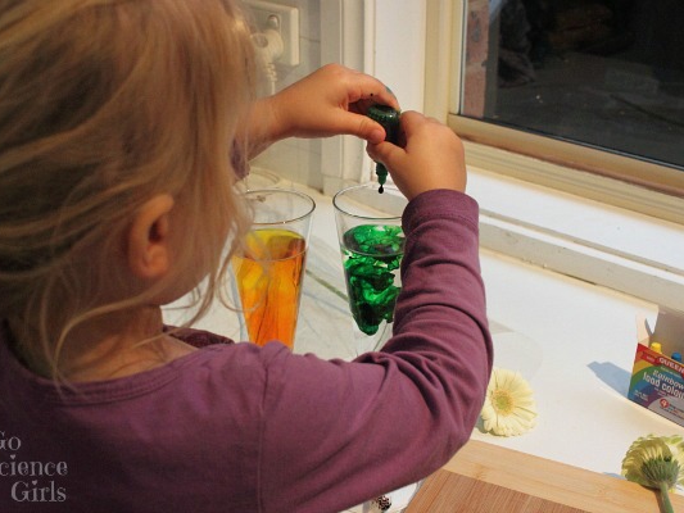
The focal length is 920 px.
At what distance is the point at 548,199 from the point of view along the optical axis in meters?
1.20

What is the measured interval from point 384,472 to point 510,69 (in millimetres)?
836

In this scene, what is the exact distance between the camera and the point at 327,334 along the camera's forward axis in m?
1.04

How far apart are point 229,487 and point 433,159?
0.31m

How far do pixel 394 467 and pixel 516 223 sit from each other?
0.60 meters

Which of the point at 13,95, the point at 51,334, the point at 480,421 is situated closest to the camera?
the point at 13,95

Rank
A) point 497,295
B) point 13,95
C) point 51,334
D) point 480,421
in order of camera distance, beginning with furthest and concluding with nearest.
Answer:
1. point 497,295
2. point 480,421
3. point 51,334
4. point 13,95

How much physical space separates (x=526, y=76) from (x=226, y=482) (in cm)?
90

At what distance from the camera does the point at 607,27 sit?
121 centimetres

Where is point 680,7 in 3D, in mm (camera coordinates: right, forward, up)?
(420, 1133, 310)

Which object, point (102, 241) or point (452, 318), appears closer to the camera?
point (102, 241)

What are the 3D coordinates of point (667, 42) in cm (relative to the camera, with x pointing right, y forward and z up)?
(42, 117, 27)

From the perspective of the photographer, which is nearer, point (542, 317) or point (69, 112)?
point (69, 112)

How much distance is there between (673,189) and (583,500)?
51cm

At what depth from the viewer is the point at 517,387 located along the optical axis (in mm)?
898

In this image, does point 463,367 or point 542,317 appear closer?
point 463,367

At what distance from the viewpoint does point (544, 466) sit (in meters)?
0.83

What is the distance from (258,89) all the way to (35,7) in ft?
0.64

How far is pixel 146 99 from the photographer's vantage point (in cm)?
52

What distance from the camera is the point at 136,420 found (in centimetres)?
57

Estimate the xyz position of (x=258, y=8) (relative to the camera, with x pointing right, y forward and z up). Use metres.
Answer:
(-0.11, 1.23, 0.33)

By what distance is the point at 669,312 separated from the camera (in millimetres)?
918

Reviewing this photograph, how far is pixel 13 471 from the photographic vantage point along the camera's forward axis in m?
0.62
